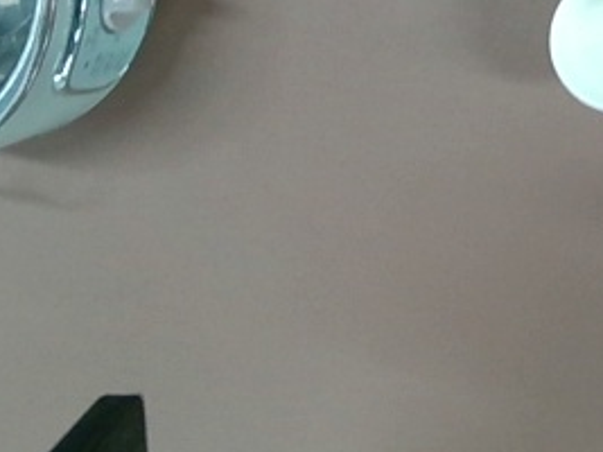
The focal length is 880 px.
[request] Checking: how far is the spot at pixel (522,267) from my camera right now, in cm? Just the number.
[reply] 57.5
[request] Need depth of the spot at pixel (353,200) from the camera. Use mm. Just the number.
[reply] 593
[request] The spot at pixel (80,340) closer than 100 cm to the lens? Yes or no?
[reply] Yes
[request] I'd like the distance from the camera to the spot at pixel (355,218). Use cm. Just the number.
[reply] 59.7
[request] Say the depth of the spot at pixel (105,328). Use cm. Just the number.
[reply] 68.3
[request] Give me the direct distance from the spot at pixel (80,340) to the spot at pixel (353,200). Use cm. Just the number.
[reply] 23.9
